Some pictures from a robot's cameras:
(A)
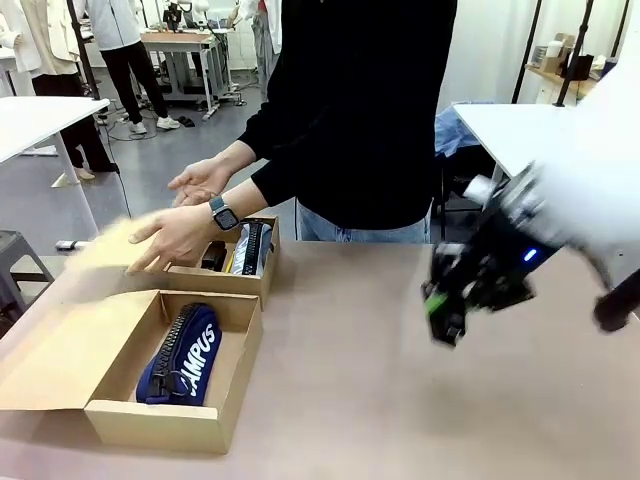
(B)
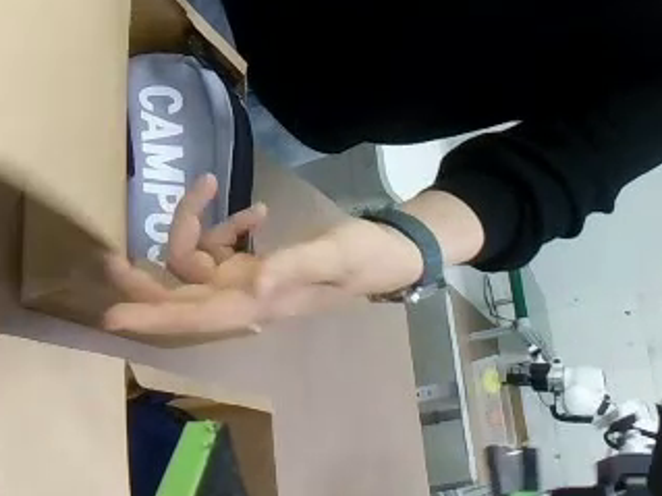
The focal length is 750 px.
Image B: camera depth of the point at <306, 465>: 0.788 m
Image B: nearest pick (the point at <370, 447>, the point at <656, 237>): the point at <370, 447>
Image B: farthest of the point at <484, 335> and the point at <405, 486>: the point at <484, 335>
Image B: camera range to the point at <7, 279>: 0.443 m
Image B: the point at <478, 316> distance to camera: 2.263 m
